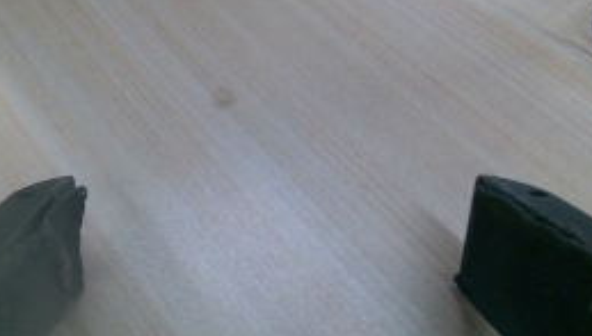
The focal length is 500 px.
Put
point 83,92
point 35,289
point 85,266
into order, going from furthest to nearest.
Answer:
point 83,92 → point 85,266 → point 35,289

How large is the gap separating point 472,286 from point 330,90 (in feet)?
0.184

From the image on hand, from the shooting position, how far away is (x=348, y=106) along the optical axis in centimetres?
12.5

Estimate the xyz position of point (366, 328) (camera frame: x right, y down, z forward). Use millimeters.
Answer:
(14, 31, 99)

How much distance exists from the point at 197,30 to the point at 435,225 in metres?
0.078

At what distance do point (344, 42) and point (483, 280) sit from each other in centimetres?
7.3

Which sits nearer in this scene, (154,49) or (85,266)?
(85,266)

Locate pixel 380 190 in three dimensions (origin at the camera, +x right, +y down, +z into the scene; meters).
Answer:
(0.018, 0.005, 0.115)

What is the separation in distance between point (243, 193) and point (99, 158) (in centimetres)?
3.5

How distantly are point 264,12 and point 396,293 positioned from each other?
0.269 feet

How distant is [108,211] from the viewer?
105mm

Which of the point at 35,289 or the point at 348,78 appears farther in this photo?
the point at 348,78

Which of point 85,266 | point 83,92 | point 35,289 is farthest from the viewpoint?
point 83,92

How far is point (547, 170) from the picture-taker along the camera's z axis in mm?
122

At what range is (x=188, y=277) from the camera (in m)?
0.100

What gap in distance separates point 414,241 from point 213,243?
0.043 m

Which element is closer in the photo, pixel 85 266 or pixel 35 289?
pixel 35 289

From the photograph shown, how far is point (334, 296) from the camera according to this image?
0.102m

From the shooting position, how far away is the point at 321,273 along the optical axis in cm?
10.4

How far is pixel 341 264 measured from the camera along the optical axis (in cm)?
10.5

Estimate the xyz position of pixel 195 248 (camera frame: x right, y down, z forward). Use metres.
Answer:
(-0.021, 0.017, 0.103)

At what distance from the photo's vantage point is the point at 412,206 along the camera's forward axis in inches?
4.47

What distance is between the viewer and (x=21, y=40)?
0.125 meters
